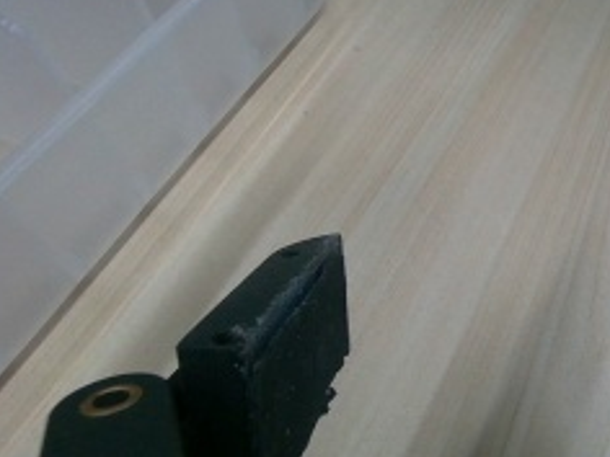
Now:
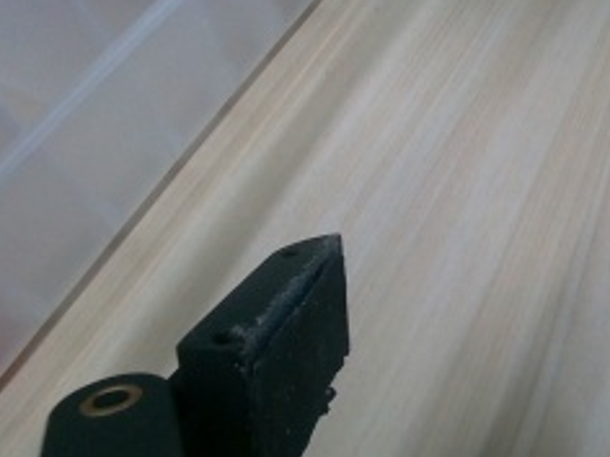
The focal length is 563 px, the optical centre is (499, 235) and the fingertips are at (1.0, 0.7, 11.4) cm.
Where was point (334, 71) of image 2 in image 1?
[312, 111]
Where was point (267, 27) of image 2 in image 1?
[243, 67]
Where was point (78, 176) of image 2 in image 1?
[37, 228]
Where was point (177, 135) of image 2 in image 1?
[146, 181]
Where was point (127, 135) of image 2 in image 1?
[92, 183]
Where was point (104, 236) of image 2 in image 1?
[66, 284]
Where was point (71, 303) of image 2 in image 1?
[29, 353]
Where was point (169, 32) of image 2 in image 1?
[138, 79]
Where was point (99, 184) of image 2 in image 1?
[61, 233]
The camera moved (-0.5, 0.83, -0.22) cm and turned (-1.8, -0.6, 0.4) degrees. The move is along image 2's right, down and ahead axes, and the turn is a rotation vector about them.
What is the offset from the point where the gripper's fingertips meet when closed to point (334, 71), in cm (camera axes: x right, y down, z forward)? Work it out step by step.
Same point in image 1: (312, 111)
Lens distortion: small
Without the rotation = (312, 111) rotated by (1.8, 0.6, -0.4) degrees = (316, 94)
Disparity in y = 94 − 71 = 23 px
Pixels from centre = 94 − 235 = -141 px
Depth = (focal length × move down − pixels from centre × move ahead) / disparity = (563 × 0.83 − (-141) × (-0.22)) / 23 = (467.29 − 31.02) / 23 = 436.27 / 23 = 19.0 cm
Right of the camera = (x − centre x) × depth / focal length = (334 − 499) × 19.0 / 563 = -5.6 cm
Down from the camera = (y − centre y) × depth / focal length = (71 − 235) × 19.0 / 563 = -5.5 cm
From the fingertips = (right, down, depth) − fingertips = (-5.6, -5.5, 19.0) − (1.0, 0.7, 11.4) = (-6.6, -6.2, 7.6) cm
If I closed now, would that point be between the fingertips? no
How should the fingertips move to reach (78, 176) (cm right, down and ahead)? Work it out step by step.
Same point in image 1: (37, 228)
Lens distortion: small
Without the rotation = (37, 228) rotated by (1.8, 0.6, -0.4) degrees = (46, 214)
Disparity in y = 214 − 176 = 38 px
Pixels from centre = 214 − 235 = -21 px
Depth = (focal length × move down − pixels from centre × move ahead) / disparity = (563 × 0.83 − (-21) × (-0.22)) / 38 = (467.29 − 4.62) / 38 = 462.67 / 38 = 12.2 cm
Right of the camera = (x − centre x) × depth / focal length = (78 − 499) × 12.2 / 563 = -9.1 cm
Down from the camera = (y − centre y) × depth / focal length = (176 − 235) × 12.2 / 563 = -1.3 cm
From the fingertips = (right, down, depth) − fingertips = (-9.1, -1.3, 12.2) − (1.0, 0.7, 11.4) = (-10.1, -2.0, 0.8) cm
If I closed now, would that point be between the fingertips? no
